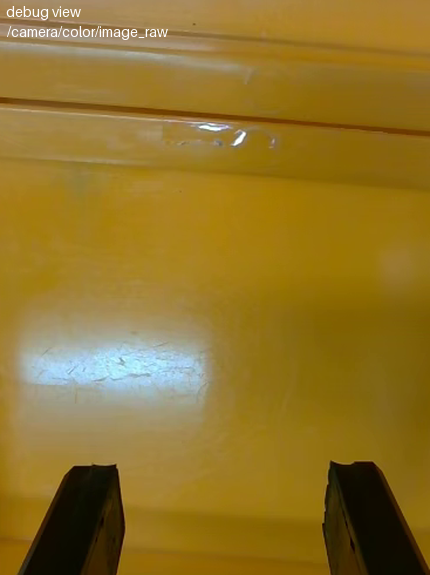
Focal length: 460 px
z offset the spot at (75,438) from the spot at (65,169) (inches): 3
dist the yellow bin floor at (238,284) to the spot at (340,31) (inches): 4
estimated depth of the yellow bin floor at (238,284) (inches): 9
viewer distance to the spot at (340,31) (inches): 6
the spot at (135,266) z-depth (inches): 8
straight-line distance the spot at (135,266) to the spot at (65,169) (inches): 2
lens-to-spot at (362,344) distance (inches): 9
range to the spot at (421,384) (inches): 9
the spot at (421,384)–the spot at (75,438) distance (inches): 8
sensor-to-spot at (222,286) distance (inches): 9
